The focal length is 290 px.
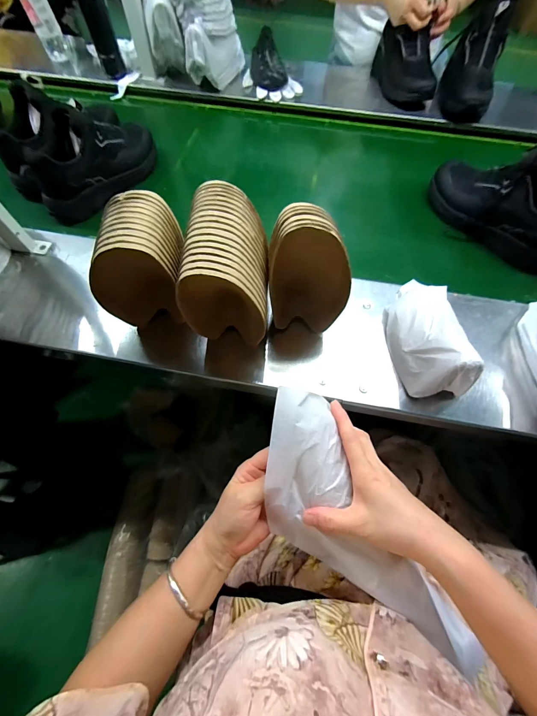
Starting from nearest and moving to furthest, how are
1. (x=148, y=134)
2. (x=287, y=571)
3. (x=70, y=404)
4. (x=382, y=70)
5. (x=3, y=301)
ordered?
(x=287, y=571), (x=3, y=301), (x=148, y=134), (x=382, y=70), (x=70, y=404)

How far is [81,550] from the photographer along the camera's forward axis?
986 millimetres

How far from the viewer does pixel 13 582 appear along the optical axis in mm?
905

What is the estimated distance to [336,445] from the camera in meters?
0.309

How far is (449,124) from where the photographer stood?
74.4cm

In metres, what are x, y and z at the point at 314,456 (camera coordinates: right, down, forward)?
(0.046, 0.098, 0.294)

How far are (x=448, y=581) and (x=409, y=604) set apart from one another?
0.219 ft

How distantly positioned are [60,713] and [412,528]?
1.029 ft

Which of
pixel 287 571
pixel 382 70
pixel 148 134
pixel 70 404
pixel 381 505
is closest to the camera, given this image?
pixel 381 505

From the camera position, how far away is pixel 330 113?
31.47 inches

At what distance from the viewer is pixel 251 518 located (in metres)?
0.304

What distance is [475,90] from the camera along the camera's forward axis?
27.63 inches

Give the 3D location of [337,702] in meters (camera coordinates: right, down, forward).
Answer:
(0.045, 0.225, 0.191)

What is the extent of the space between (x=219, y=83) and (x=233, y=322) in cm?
72.5

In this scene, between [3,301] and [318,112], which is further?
[318,112]

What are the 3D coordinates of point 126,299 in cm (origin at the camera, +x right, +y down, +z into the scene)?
(-20.0, -8.3, 41.4)

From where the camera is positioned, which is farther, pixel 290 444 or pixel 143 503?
pixel 143 503

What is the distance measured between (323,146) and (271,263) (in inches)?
22.16

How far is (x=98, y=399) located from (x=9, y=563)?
1.809 ft

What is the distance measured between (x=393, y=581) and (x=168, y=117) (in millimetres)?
1145

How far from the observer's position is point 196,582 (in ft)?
0.989

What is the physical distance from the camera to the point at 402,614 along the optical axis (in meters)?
0.278

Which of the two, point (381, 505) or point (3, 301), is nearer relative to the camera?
point (381, 505)
